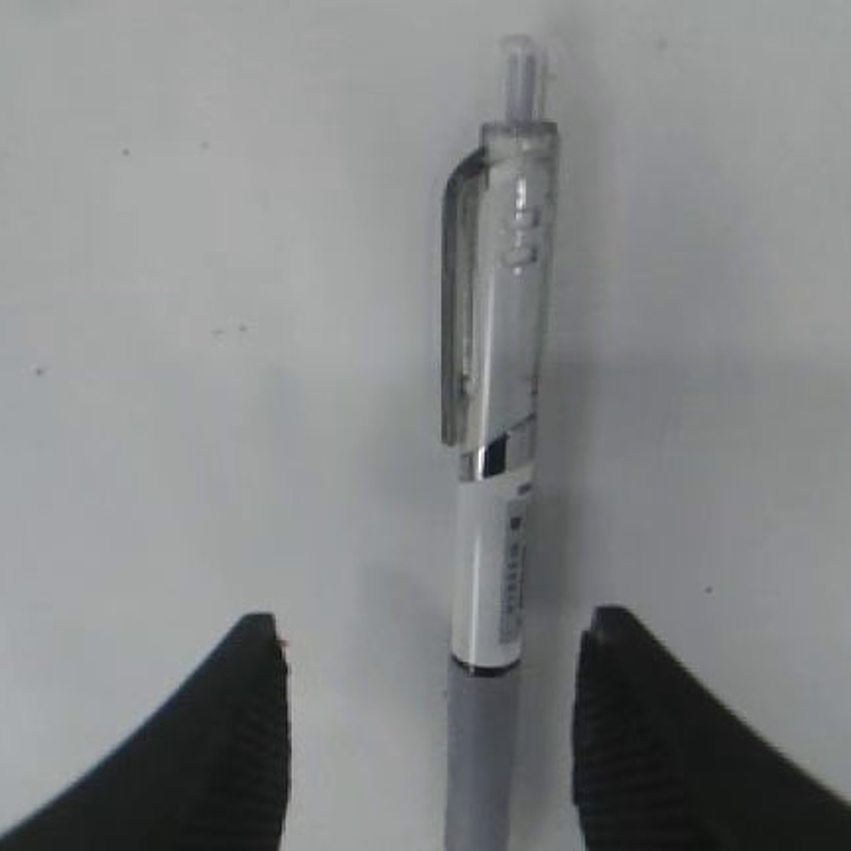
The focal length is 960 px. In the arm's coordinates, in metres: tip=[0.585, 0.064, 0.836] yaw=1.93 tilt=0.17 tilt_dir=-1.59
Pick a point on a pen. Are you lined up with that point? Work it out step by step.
Pen: pixel (499, 196)
Going straight down, the gripper lands at: (455, 522)
Error right in the image ~ 0.005 m
Error up in the image ~ 0.050 m
Image right, in the arm's axes = (cos(yaw), sin(yaw)) = (cos(1.93), sin(1.93)) = (-0.352, 0.936)
Image up, in the arm's axes = (-sin(yaw), cos(yaw)) = (-0.936, -0.352)
Move = error right * image right + error up * image up = 0.005 * (-0.352, 0.936) + 0.050 * (-0.936, -0.352) = (-0.049, -0.013) m
Target = tip + move = (0.585, 0.064) + (-0.049, -0.013) = (0.536, 0.051) m
Distance to move = sqrt((-0.049)**2 + (-0.013)**2) = 0.051 m
Lined up (within 0.02 m)? 0.051 >= 0.02, so no
